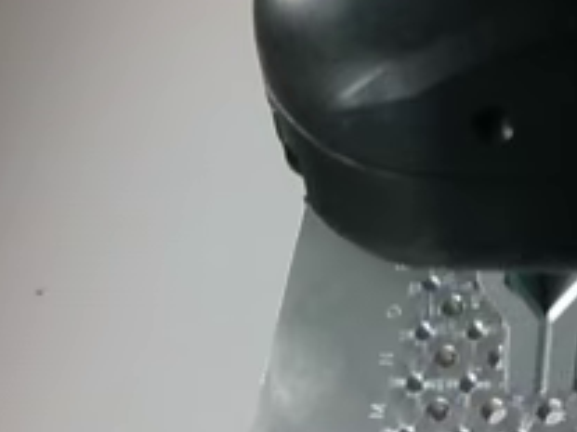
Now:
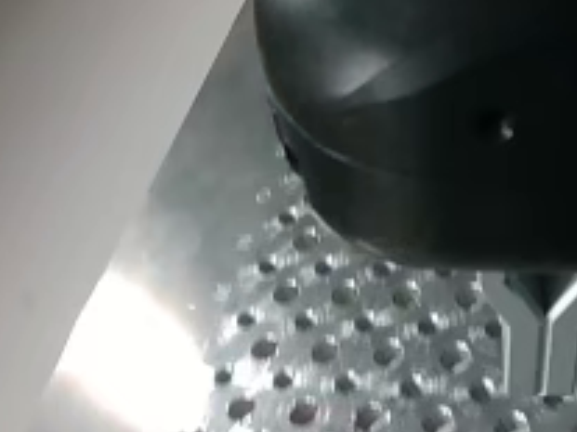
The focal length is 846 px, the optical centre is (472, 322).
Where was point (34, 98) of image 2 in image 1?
[140, 203]
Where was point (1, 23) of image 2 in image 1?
[82, 116]
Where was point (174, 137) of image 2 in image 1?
[293, 249]
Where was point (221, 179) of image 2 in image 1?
[350, 294]
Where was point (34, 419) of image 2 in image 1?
out of view
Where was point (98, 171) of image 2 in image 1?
[226, 284]
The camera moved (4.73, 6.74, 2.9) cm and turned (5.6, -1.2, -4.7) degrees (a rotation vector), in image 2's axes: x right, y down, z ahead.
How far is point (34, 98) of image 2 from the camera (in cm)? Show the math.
In image 1: (140, 203)
Lens distortion: small
Without the rotation = (140, 203) rotated by (-5.6, 1.2, 4.7) degrees = (171, 261)
Shift in y = 261 − 98 = 163 px
Pixels from centre = 261 − 322 = -61 px
Depth = (focal length × move down − pixels from centre × move ahead) / shift = (846 × 6.74 − (-61) × 2.9) / 163 = (5702.04 − (-176.9)) / 163 = 5878.94 / 163 = 36.1 cm
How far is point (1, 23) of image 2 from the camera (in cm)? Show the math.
In image 1: (82, 116)
Lens distortion: small
Without the rotation = (82, 116) rotated by (-5.6, 1.2, 4.7) degrees = (125, 174)
Shift in y = 174 − 23 = 151 px
Pixels from centre = 174 − 322 = -148 px
Depth = (focal length × move down − pixels from centre × move ahead) / shift = (846 × 6.74 − (-148) × 2.9) / 151 = (5702.04 − (-429.2)) / 151 = 6131.24 / 151 = 40.6 cm
